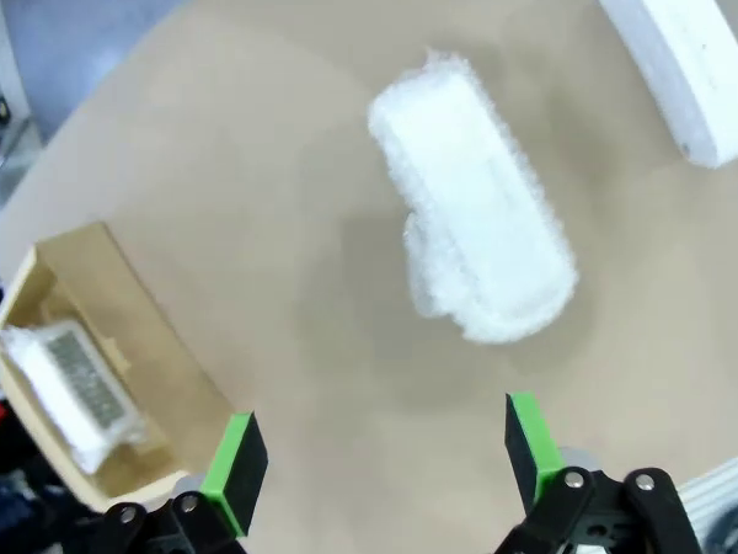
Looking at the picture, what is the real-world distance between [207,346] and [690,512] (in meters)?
0.695

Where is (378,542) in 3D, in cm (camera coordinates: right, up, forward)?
(0.9, -28.5, 42.3)

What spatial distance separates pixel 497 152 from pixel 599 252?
130 millimetres

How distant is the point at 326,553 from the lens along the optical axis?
449mm

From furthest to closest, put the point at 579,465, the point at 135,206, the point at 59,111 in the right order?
the point at 59,111
the point at 135,206
the point at 579,465

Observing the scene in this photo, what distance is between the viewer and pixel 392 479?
0.390 metres

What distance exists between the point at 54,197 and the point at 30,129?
5.394 feet

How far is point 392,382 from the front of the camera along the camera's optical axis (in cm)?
35.8

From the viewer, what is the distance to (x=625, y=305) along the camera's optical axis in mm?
295

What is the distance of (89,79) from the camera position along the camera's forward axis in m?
1.319

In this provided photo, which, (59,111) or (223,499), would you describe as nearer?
(223,499)

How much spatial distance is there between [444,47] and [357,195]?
12.2 centimetres

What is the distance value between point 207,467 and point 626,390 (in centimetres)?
35.9

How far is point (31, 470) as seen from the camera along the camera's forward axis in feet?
6.186

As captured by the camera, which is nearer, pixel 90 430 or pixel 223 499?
pixel 223 499

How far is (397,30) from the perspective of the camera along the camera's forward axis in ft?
0.908

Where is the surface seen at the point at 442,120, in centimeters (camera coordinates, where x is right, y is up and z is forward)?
(3.7, 8.0, 21.6)

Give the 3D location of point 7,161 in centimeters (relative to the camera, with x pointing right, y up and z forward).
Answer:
(-167.5, 54.4, 153.7)

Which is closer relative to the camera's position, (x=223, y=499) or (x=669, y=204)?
(x=223, y=499)

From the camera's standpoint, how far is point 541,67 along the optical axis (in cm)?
26.3

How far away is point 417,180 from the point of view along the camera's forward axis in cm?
22.8

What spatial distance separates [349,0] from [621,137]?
0.213 m

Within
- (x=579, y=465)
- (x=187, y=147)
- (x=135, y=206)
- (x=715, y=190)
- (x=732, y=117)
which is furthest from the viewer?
(x=135, y=206)
